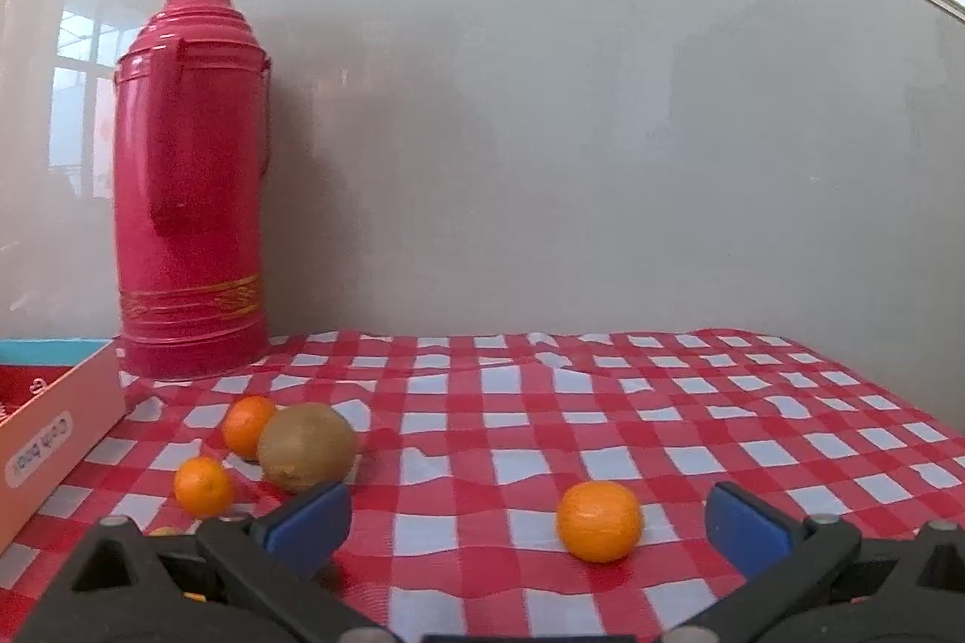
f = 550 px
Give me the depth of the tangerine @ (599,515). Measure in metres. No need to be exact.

Roughly 0.22 metres from the viewpoint.

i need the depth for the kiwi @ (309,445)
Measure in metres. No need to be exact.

The camera is 0.25 metres from the kiwi @ (309,445).

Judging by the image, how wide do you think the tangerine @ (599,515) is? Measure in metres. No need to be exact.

I'd say 0.04 metres.

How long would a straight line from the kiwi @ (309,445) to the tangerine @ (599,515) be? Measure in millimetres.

About 144 millimetres apart.

